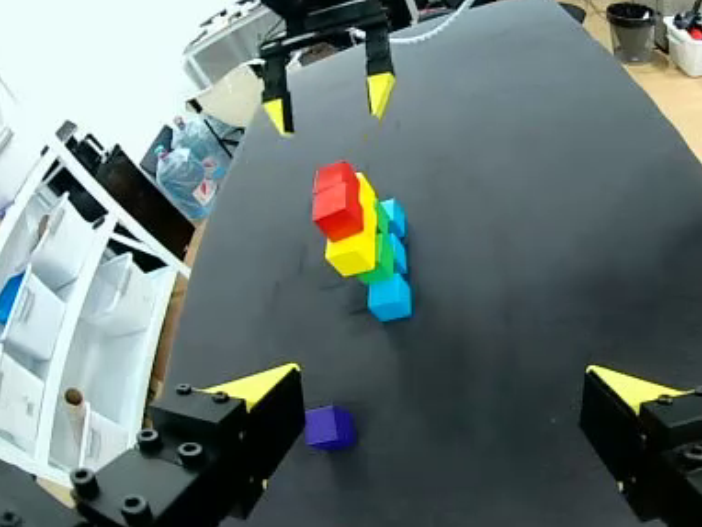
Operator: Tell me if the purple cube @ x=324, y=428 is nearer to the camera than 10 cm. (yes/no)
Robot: No
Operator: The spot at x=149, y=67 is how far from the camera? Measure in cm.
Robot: 246.6 cm
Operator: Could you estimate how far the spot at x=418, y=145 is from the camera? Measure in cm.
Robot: 48.2 cm
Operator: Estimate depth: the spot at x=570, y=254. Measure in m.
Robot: 0.302 m
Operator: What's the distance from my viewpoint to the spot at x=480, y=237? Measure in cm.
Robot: 36.0 cm
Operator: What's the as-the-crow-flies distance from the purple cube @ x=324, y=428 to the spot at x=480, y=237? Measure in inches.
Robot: 9.0 in
